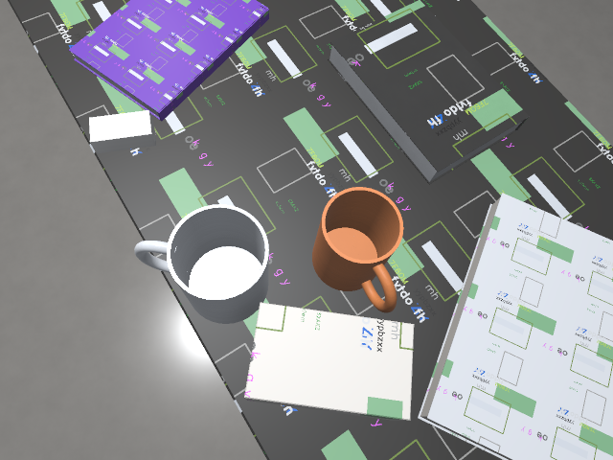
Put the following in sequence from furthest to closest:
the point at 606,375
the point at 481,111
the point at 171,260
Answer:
the point at 481,111
the point at 606,375
the point at 171,260

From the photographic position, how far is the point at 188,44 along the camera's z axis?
54.4 centimetres

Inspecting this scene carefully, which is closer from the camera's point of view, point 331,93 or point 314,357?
point 314,357

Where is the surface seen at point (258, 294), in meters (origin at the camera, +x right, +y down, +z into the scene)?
(-0.041, 0.055, 0.403)

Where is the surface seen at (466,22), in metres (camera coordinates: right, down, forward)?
(0.208, -0.269, 0.613)

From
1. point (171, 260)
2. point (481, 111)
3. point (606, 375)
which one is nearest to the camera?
point (171, 260)

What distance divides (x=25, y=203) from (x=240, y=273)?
3.467 ft

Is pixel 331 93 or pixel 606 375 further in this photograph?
pixel 331 93

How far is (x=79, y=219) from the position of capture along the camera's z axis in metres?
1.253

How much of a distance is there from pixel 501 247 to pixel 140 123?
39.0 centimetres

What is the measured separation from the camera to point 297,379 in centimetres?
37.0

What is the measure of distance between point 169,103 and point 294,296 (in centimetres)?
25.2

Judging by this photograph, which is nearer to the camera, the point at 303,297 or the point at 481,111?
the point at 303,297

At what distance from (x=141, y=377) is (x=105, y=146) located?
78.6 centimetres

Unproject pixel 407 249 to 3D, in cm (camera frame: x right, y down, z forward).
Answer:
(10.5, 2.0, 48.9)

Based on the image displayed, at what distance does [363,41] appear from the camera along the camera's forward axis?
54.9 cm

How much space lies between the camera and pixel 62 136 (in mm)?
1340

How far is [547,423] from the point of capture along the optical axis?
408mm

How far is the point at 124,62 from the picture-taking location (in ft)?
1.732

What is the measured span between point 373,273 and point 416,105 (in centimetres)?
21.1

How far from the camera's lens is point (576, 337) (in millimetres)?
439

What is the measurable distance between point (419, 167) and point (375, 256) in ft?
0.388

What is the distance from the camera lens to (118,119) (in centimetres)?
49.3
